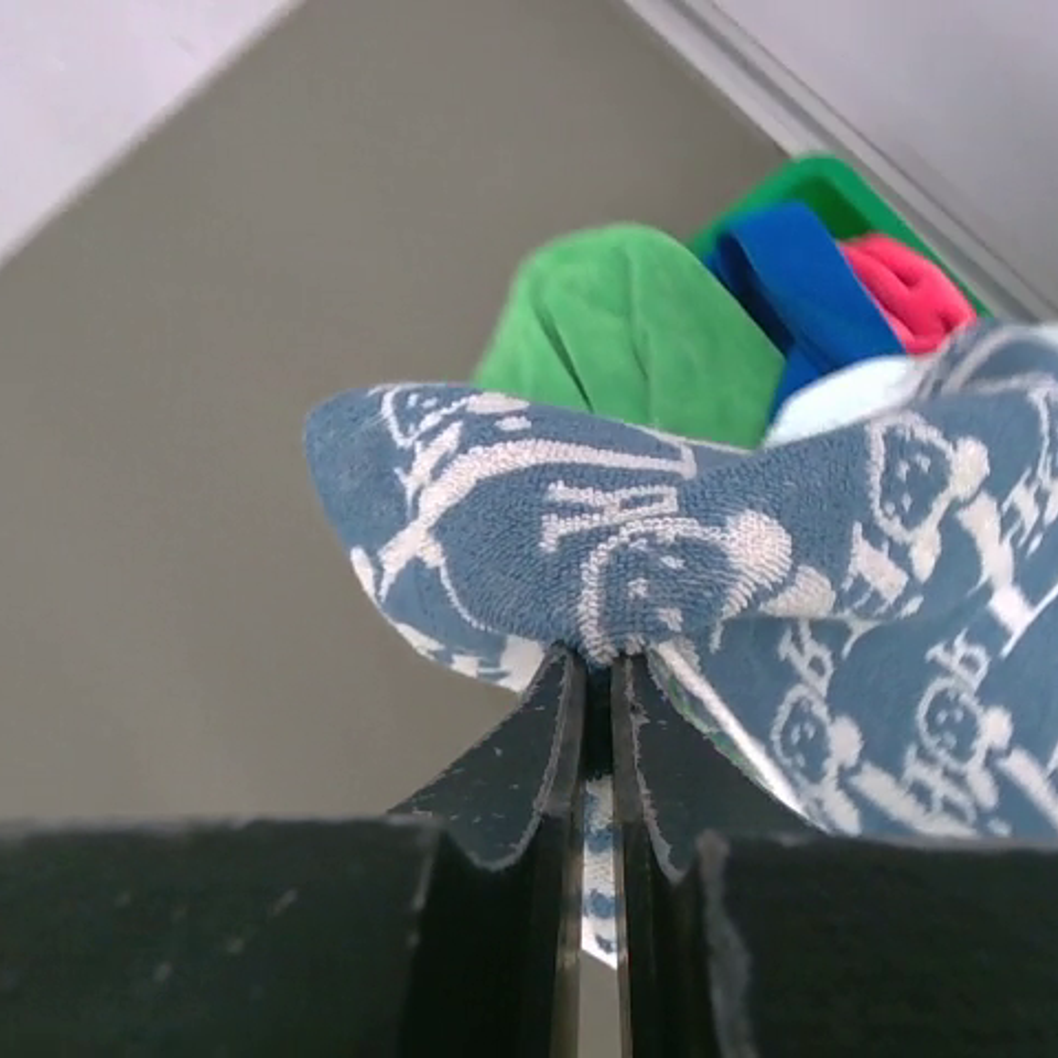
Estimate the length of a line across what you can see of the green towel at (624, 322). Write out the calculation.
Real size ≈ 12.4 cm
Endpoints: (510, 295), (780, 359)
Size in the image = √((780 - 510)² + (359 - 295)²) = 277 px
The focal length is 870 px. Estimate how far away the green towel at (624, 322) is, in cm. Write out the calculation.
Distance from the camera = focal length · real size / size in the image = 870 · 12.4 / 277 = 38.9 cm
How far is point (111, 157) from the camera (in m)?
0.550
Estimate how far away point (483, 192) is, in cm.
49.0
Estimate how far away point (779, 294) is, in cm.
34.1
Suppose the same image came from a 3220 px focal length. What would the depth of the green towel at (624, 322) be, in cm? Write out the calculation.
Distance from the camera = focal length · real size / size in the image = 3220 · 12.4 / 277 = 144.1 cm
